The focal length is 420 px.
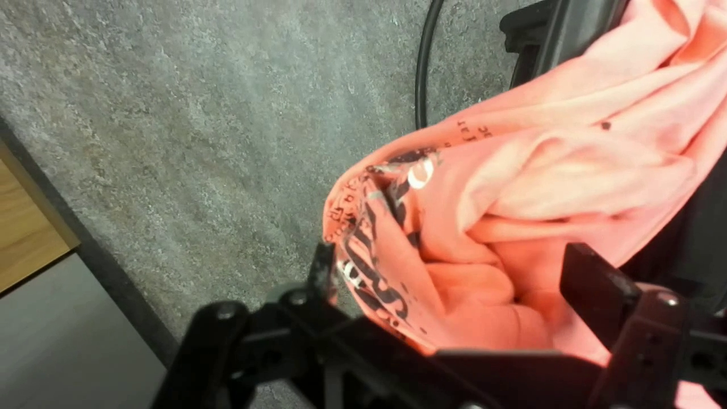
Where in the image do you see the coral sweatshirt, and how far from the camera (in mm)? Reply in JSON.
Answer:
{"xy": [528, 216], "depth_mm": 169}

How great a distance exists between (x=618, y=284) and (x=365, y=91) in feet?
3.557

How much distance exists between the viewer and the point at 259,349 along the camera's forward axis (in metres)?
0.112

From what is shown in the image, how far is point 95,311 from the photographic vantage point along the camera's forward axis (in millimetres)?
1282

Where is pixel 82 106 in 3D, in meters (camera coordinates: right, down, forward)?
(-0.842, -0.294, 1.243)

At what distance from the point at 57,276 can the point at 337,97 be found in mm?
963

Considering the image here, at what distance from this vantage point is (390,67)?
1122 mm

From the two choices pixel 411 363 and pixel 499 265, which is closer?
pixel 411 363

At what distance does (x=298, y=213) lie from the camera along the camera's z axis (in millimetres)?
1311

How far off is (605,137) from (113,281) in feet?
5.438

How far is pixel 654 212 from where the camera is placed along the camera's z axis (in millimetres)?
175

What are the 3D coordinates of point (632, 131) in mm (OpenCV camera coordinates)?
(105, -29, 165)

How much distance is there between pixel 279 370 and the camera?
11.6 cm

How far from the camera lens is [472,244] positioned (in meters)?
0.172

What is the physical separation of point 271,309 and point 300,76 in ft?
3.684

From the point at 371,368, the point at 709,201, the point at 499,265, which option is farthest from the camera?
the point at 709,201

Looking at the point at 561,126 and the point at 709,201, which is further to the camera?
the point at 709,201

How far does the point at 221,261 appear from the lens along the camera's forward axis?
1.399m
